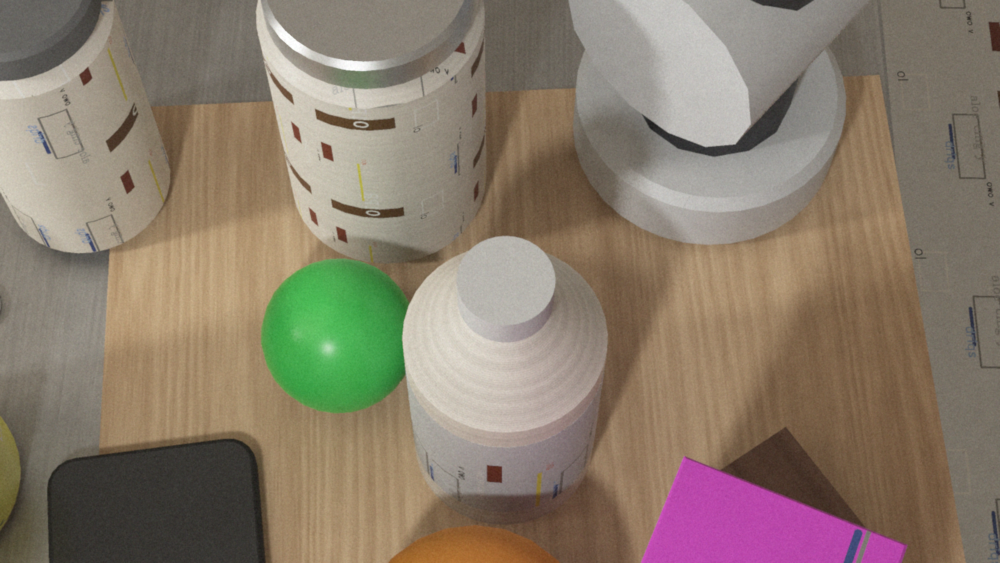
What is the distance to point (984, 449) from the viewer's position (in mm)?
1605

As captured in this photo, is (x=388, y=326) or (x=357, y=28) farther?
(x=388, y=326)

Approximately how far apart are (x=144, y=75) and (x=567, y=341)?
0.873 feet

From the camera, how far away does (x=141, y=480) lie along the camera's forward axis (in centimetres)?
62.3

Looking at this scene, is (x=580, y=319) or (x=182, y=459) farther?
(x=182, y=459)

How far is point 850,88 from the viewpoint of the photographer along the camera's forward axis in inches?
27.84

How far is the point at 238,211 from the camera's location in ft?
2.23

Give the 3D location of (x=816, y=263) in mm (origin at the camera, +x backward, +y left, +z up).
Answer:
(-672, -124, 7)

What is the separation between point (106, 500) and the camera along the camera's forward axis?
0.62m

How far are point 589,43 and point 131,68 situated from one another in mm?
164

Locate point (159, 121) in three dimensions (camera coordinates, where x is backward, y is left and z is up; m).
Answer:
(-0.699, 0.139, 0.065)

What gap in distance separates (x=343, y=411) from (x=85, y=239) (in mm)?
126

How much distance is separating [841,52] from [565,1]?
0.12 m

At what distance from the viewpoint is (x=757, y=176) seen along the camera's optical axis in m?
0.65

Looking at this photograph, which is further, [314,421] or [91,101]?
[314,421]

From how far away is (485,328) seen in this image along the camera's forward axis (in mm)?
516

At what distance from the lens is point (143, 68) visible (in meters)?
0.71

